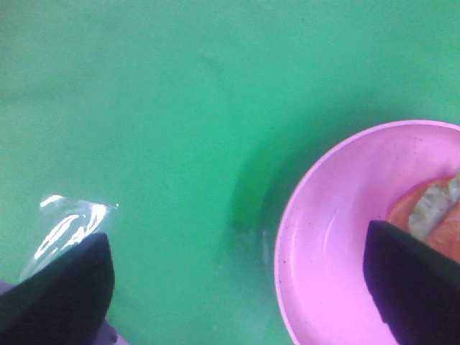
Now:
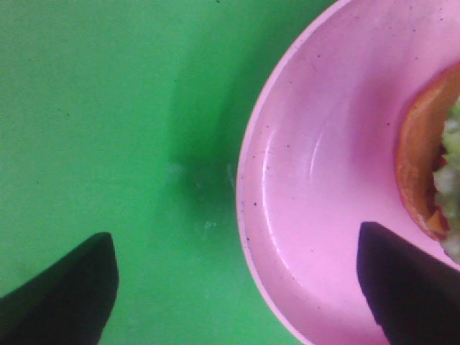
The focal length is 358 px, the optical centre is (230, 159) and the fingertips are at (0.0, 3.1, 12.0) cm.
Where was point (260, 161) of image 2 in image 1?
[291, 232]
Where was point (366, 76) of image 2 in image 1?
[364, 182]
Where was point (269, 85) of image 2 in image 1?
[303, 182]
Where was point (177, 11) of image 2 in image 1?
[246, 131]
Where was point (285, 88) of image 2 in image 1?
[312, 185]
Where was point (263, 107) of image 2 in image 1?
[297, 195]
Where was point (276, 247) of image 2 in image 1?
[295, 296]
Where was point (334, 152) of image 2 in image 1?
[342, 231]
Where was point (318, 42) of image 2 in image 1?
[334, 159]
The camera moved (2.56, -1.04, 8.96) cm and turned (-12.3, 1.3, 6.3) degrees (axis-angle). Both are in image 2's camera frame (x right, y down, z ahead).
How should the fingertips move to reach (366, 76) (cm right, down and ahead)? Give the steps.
Match in image 1: (364, 182)
Lens distortion: small
Corrected for the turn = (364, 182) rotated by (12.3, -1.3, -6.3) degrees = (354, 90)
Parallax in y = 90 − 76 = 14 px
Pixels from centre = 90 − 159 = -69 px
Depth = (focal length × move down − pixels from centre × move ahead) / parallax = (358 × (-1.04) − (-69) × 8.96) / 14 = (-372.32 − (-618.24)) / 14 = 245.92 / 14 = 17.6 cm
Right of the camera = (x − centre x) × depth / focal length = (366 − 230) × 17.6 / 358 = 6.7 cm
Down from the camera = (y − centre y) × depth / focal length = (76 − 159) × 17.6 / 358 = -4.1 cm
From the fingertips = (right, down, depth) − fingertips = (6.7, -4.1, 17.6) − (0.0, 3.1, 12.0) = (6.7, -7.2, 5.6) cm
If I closed now, would that point be between the fingertips? no
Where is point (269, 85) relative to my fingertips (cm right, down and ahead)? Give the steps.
Match in image 1: (303, 182)
Lens distortion: small
Corrected for the turn = (303, 182) rotated by (12.3, -1.3, -6.3) degrees = (293, 97)
Parallax in x = 293 − 269 = 24 px
Pixels from centre = 293 − 230 = 63 px
Depth = (focal length × move right − pixels from centre × move ahead) / parallax = (358 × 2.56 − 63 × 8.96) / 24 = (916.48 − 564.48) / 24 = 352 / 24 = 14.7 cm
Right of the camera = (x − centre x) × depth / focal length = (269 − 230) × 14.7 / 358 = 1.6 cm
Down from the camera = (y − centre y) × depth / focal length = (85 − 159) × 14.7 / 358 = -3.0 cm
From the fingertips = (right, down, depth) − fingertips = (1.6, -3.0, 14.7) − (0.0, 3.1, 12.0) = (1.6, -6.1, 2.7) cm
If I closed now, would that point be between the fingertips? no
